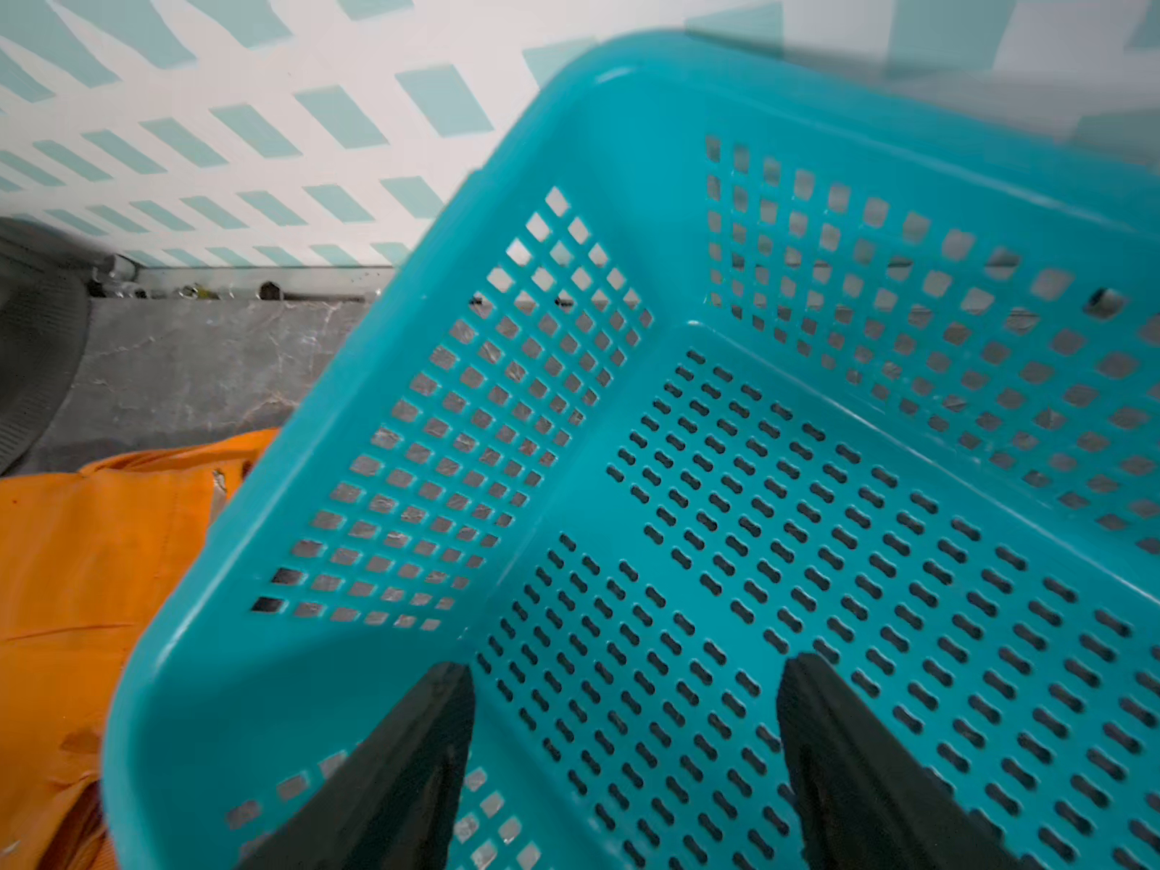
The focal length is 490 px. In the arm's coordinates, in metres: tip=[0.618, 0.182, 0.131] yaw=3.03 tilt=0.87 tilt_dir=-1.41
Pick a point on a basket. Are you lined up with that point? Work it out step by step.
Basket: pixel (767, 528)
Where the gripper would land if lowered vertically: (712, 664)
Error right in the image ≈ 0.026 m
Error up in the image ≈ 0.049 m
Image right, in the arm's axes = (cos(yaw), sin(yaw)) = (cos(3.03), sin(3.03)) = (-0.994, 0.111)
Image up, in the arm's axes = (-sin(yaw), cos(yaw)) = (-0.111, -0.994)
Move = error right × image right + error up × image up = 0.026 × (-0.994, 0.111) + 0.049 × (-0.111, -0.994) = (-0.031, -0.046) m
Target = tip + move = (0.618, 0.182) + (-0.031, -0.046) = (0.587, 0.136) m
Length of the move = √((-0.031)² + (-0.046)²) = 0.055 m
Lined up (within 0.02 m)? 0.055 ≥ 0.02, so no
